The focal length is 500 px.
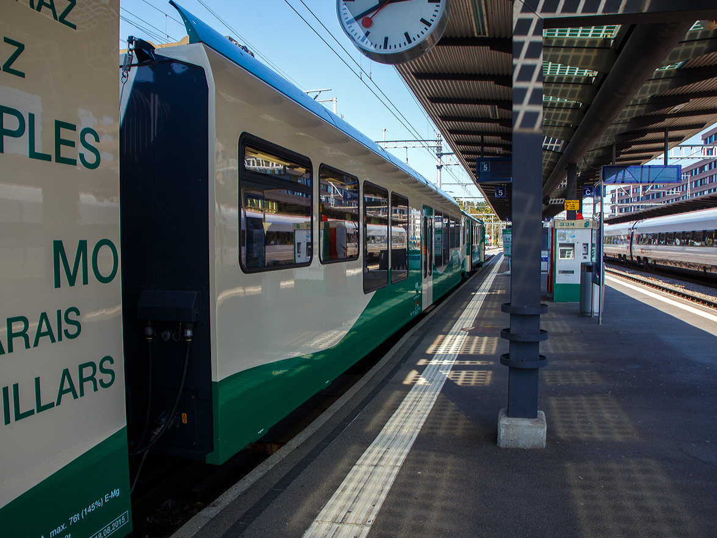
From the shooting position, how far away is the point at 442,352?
7.41m

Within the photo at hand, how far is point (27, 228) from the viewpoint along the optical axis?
1.92m

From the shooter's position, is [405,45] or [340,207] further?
[340,207]

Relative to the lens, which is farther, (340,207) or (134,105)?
(340,207)

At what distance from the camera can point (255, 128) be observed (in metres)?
3.48

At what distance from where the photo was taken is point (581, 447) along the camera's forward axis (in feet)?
13.1

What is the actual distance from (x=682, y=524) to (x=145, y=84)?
423 cm

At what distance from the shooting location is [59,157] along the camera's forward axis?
207 cm

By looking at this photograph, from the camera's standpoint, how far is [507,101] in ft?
35.9

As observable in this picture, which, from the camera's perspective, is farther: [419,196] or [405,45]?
[419,196]

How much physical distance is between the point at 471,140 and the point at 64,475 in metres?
14.6

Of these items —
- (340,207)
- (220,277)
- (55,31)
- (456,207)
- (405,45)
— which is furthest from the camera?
(456,207)

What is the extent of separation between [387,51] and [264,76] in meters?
1.22

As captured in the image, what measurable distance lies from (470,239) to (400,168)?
14.9 meters

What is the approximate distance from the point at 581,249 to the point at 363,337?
8.58 metres

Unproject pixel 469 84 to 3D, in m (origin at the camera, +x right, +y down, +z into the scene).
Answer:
(2.21, -3.65, 9.92)

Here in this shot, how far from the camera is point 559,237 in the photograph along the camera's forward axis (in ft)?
41.9

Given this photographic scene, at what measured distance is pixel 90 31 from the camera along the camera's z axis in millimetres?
2225

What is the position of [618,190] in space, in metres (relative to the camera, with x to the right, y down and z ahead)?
(28.75, -8.71, 55.23)

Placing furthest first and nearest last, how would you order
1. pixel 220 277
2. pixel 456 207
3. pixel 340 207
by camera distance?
pixel 456 207 > pixel 340 207 > pixel 220 277

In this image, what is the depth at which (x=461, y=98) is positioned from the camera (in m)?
10.8

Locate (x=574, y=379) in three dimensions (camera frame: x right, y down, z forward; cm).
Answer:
(258, 132, 595)

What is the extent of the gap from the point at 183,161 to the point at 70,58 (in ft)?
3.35
